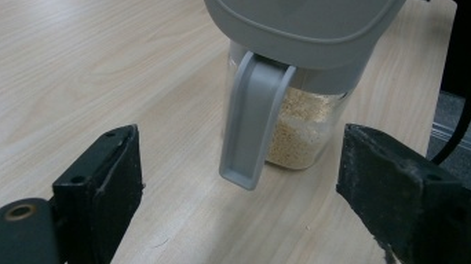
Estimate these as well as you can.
With fingers that open to 10 mm, is the grey handle narrow enough for the gripper to close around it? Write 1 for yes and 0 for no. -> 0
The grey handle won't move. To reach it, does the grey lid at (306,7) go up or down in the image? -> down
